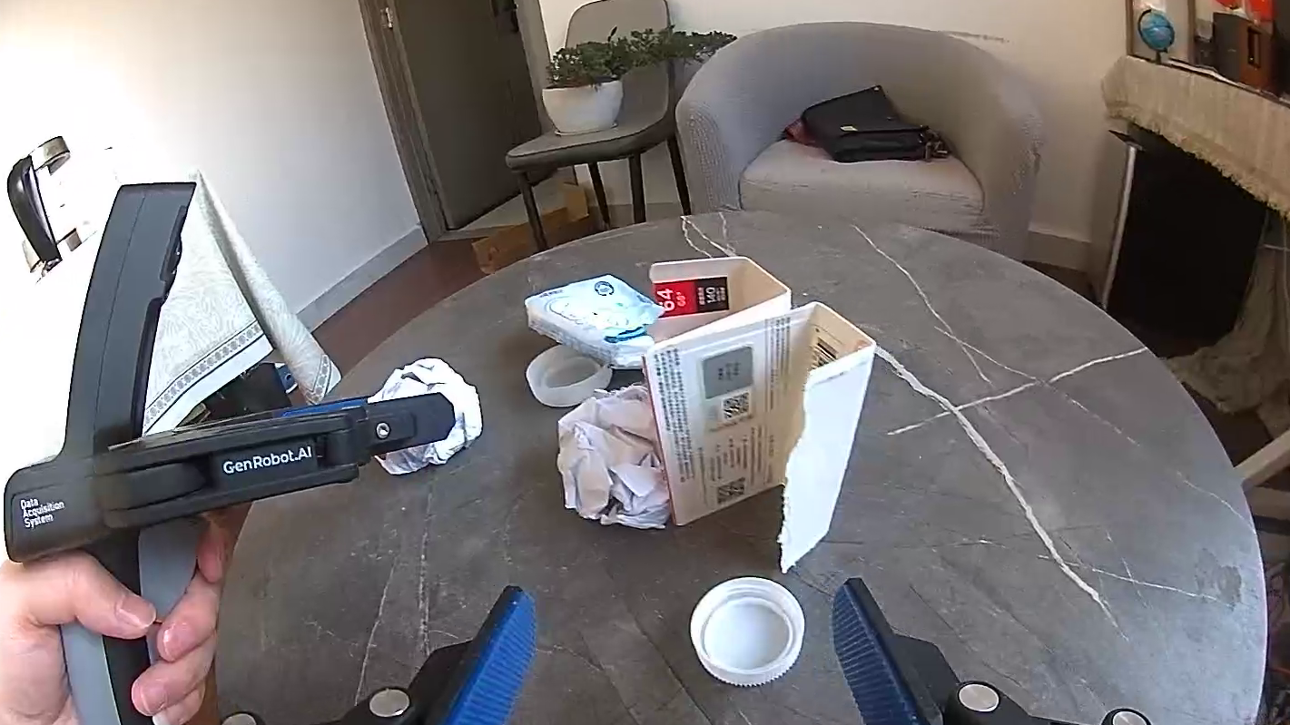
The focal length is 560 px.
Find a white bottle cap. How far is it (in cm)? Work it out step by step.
Position in the image: (748, 631)
Edges: (694, 648), (803, 614)
Size in the image = √((803 − 694)² + (648 − 614)²) = 114 px
Physical size ≈ 3.2 cm
Distance = focal length × physical size ÷ size in the image = 560 × 3.2 ÷ 114 = 15.7 cm
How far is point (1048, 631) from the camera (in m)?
0.134
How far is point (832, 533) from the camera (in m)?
0.176
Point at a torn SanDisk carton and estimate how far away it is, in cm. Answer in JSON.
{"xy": [739, 413], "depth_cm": 16.2}
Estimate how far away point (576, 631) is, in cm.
16.2
